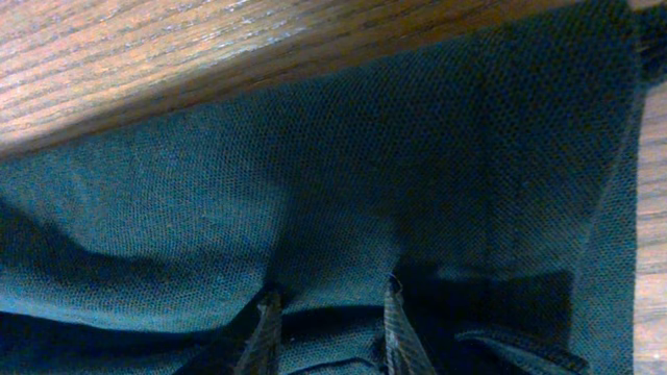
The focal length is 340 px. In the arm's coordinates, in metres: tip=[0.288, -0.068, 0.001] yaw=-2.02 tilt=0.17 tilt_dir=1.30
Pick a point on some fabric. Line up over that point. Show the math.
Fabric: at (429, 167)
Going straight down, the gripper lands at: (331, 302)
Offset right in the picture ≈ 0.023 m
Offset up in the picture ≈ 0.043 m
Picture right, in the arm's axes = (cos(yaw), sin(yaw)) = (cos(-2.02), sin(-2.02)) = (-0.434, -0.901)
Picture up, in the arm's axes = (-sin(yaw), cos(yaw)) = (0.901, -0.434)
Move = offset right * picture right + offset up * picture up = 0.023 * (-0.434, -0.901) + 0.043 * (0.901, -0.434) = (0.029, -0.039) m
New position = tip + move = (0.288, -0.068) + (0.029, -0.039) = (0.317, -0.107) m
Length of the move = sqrt(0.029^2 + (-0.039)^2) = 0.049 m
Lined up already (within 0.02 m)? 0.049 >= 0.02, so no
